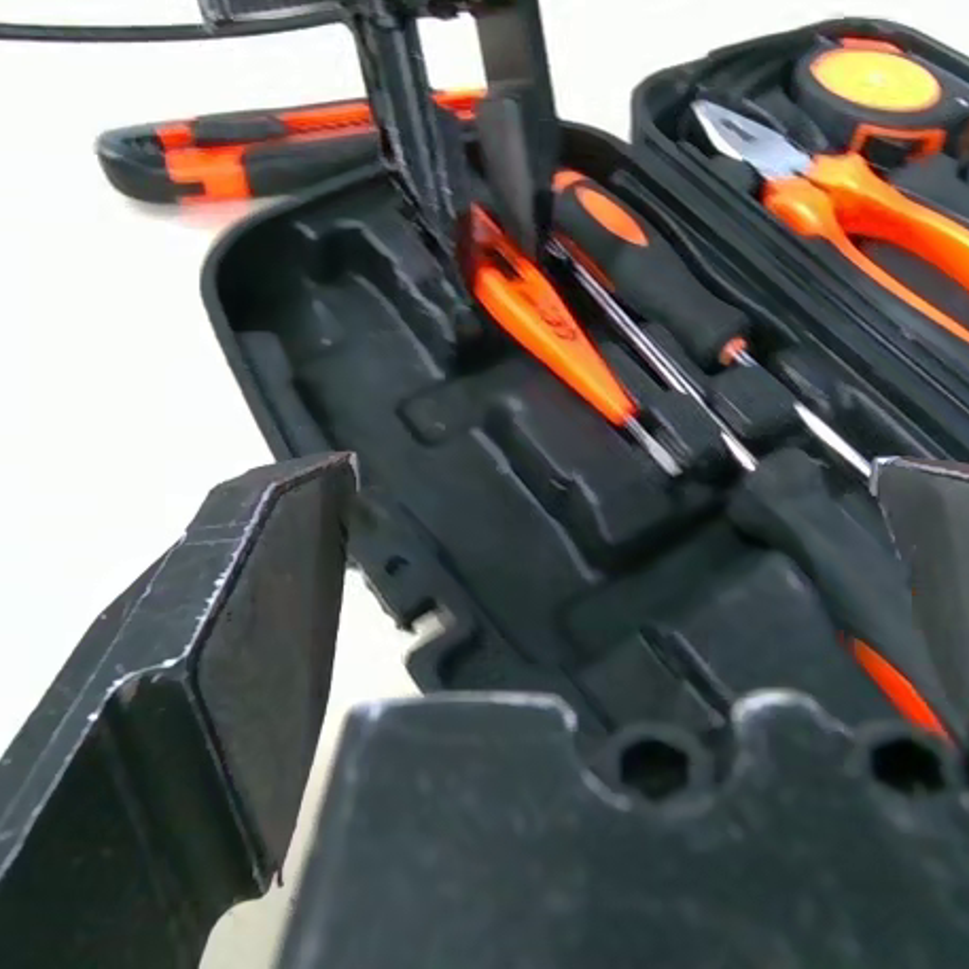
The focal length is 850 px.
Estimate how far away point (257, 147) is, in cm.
27.4
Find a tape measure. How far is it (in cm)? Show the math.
Pixel: (872, 79)
Edges: (802, 60), (946, 141)
Size in the image = sqrt((946 - 802)^2 + (141 - 60)^2) = 165 px
Physical size ≈ 5.8 cm
Depth = focal length * physical size / size in the image = 850 * 5.8 / 165 = 29.9 cm
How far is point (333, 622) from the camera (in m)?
0.090
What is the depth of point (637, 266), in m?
0.239
